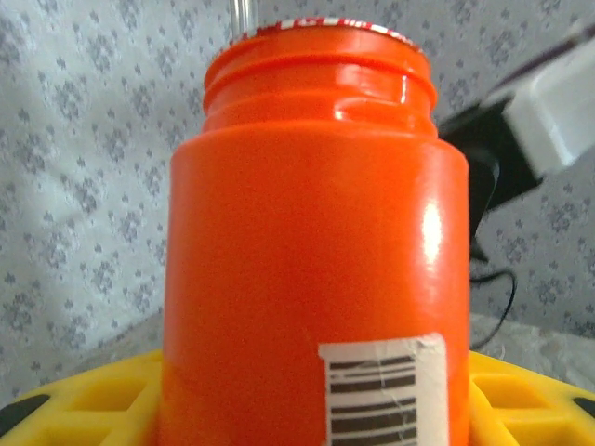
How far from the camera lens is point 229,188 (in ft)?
0.16

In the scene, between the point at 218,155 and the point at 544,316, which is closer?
the point at 218,155

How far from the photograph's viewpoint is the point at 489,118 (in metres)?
0.21

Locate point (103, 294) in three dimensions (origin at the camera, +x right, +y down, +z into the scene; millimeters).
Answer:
(-308, 110, 563)

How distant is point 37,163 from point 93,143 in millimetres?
82

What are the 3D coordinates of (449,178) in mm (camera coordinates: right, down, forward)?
(22, -7, 55)

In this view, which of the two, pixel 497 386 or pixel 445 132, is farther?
pixel 445 132

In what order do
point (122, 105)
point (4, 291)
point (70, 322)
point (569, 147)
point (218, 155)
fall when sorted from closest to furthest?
point (218, 155) → point (569, 147) → point (4, 291) → point (70, 322) → point (122, 105)

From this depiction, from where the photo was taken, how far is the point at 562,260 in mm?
590

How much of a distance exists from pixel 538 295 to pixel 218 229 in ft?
2.35

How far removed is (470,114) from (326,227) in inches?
8.62

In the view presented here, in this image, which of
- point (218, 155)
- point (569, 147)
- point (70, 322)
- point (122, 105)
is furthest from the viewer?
point (122, 105)

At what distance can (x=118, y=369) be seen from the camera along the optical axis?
0.230 ft

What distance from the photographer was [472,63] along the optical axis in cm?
58.1

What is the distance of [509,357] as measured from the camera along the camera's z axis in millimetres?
502

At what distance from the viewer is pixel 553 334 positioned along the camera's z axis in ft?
1.79

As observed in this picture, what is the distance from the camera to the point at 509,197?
0.731 feet

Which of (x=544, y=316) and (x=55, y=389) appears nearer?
(x=55, y=389)

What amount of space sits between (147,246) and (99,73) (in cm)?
27.8

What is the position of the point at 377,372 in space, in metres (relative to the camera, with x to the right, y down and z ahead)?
(0.010, 0.019, 0.047)

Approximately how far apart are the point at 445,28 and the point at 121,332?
2.384ft

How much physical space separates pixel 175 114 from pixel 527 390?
26.93 inches

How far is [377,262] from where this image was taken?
4.8cm
